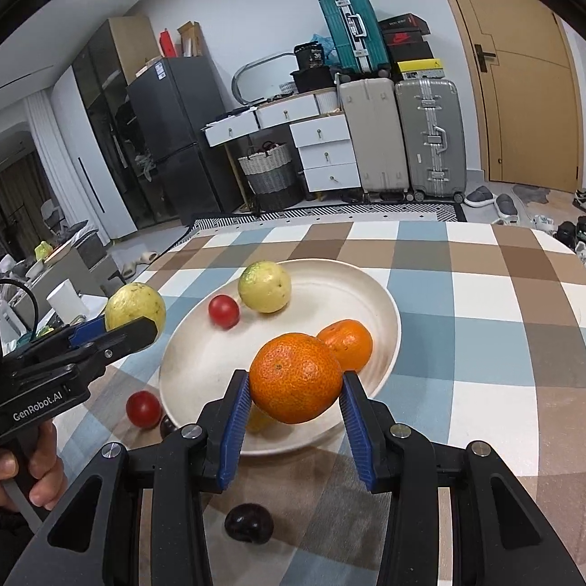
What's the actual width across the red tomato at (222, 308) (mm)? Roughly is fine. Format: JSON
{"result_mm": 30}
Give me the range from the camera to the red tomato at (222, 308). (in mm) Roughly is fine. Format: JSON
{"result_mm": 252}
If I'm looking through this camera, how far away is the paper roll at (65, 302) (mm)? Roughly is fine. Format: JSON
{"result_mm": 563}
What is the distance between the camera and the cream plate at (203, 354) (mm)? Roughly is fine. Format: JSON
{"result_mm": 246}
